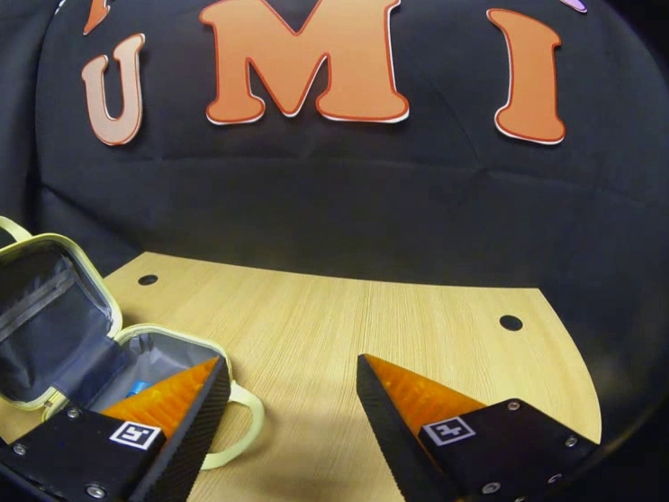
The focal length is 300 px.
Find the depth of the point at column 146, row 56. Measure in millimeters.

Looks like 377 millimeters.

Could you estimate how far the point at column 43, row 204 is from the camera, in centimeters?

Depth: 58.6 centimeters.

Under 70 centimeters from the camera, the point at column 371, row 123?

yes

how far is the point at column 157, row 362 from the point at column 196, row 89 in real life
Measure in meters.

0.553 meters or so.

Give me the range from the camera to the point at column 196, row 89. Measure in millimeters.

Estimated at 418 millimeters.

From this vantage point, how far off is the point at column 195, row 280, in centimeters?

Approximately 61.0 centimeters.

